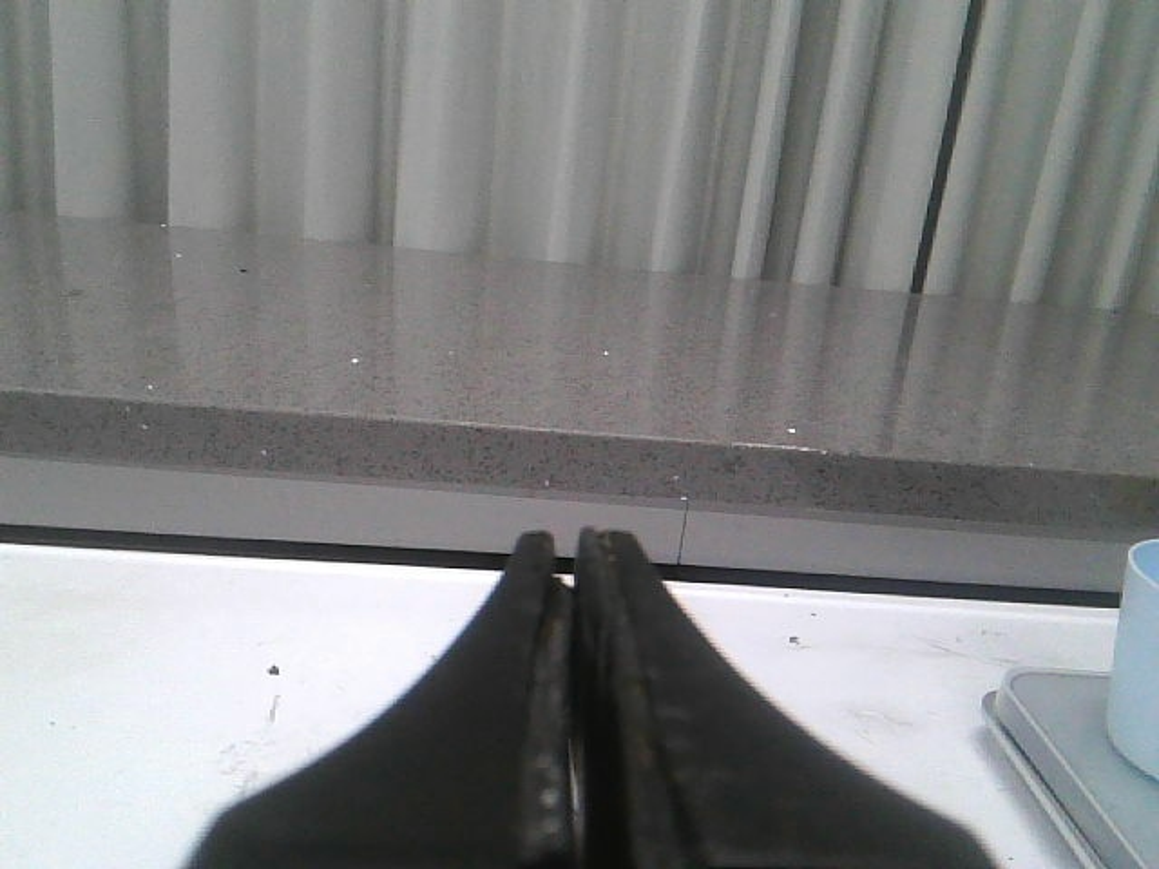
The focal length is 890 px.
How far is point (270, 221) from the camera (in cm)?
112.9
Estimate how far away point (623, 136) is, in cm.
113.5
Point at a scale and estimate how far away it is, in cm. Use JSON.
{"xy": [1047, 714], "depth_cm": 40.2}
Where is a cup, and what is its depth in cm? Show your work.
Pixel: (1132, 705)
Endpoints: (1132, 547), (1132, 763)
Apparent size = 763 − 547 = 216 px
Actual size ≈ 8.8 cm
Distance = focal length × actual size / apparent size = 890 × 8.8 / 216 = 36.3 cm
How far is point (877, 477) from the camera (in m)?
0.543
